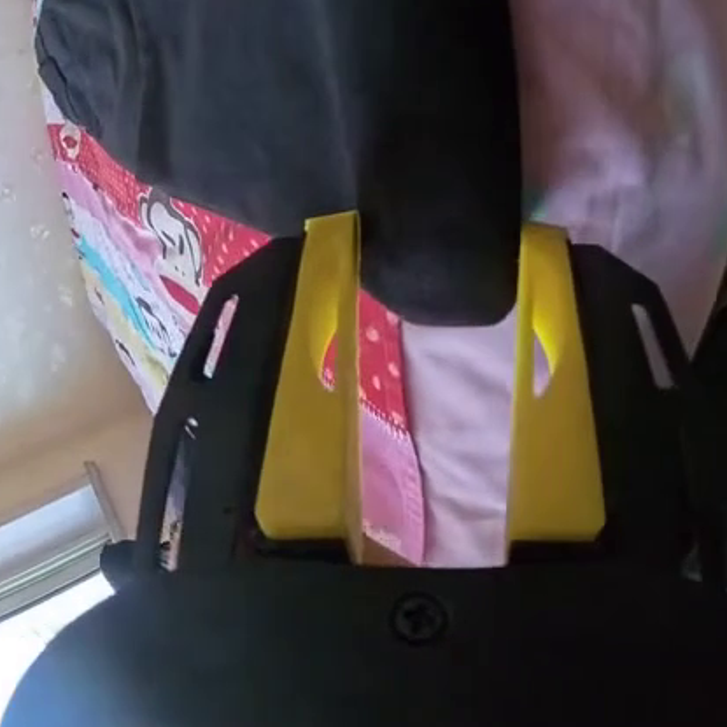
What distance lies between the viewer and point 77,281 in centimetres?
163.9

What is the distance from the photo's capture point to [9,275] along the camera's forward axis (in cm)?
148.2

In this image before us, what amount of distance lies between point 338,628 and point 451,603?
13 millimetres

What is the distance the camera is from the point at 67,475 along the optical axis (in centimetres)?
166.8

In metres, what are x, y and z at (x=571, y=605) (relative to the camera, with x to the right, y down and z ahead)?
(0.023, 0.030, 0.053)

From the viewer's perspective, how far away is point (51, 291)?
5.229ft

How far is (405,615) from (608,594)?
2.4 centimetres

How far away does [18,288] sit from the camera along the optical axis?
1.52 m

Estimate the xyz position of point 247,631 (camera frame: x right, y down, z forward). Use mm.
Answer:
(-14, 33, 56)

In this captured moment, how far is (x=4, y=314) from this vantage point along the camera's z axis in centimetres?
151.8

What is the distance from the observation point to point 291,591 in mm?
59

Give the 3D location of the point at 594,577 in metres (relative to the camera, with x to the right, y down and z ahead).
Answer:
(0.027, 0.028, 0.054)

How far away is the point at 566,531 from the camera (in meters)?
0.07

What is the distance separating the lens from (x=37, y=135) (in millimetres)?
1340
